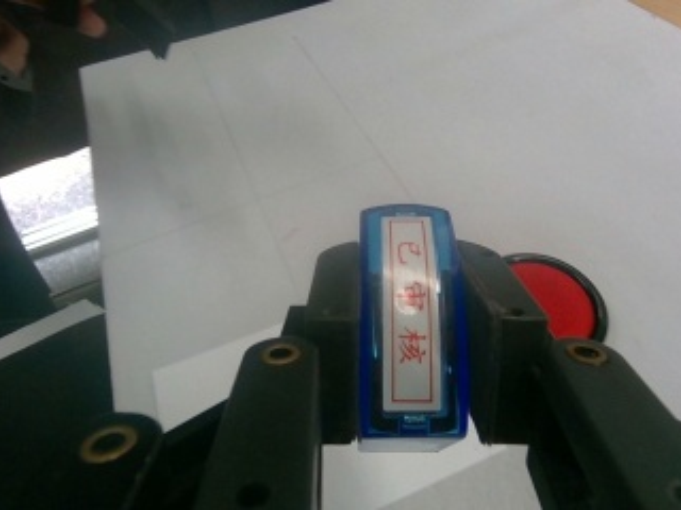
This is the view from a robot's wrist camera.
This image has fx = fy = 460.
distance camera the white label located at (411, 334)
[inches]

3 inches

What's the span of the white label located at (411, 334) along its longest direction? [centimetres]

4 centimetres

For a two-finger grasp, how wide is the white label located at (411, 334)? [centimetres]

1 centimetre

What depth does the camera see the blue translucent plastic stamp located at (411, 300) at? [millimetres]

88 millimetres

